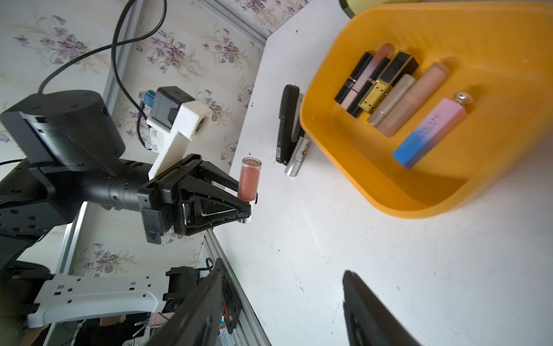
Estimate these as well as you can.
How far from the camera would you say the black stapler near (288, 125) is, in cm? About 38.9 centimeters.
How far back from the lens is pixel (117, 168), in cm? About 21.9 centimeters.
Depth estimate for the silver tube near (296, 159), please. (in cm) About 37.8 centimeters.
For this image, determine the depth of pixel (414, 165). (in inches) About 8.6 inches.
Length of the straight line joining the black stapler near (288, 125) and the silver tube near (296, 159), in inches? About 2.6 inches.
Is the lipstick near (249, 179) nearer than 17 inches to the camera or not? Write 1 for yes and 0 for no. 1
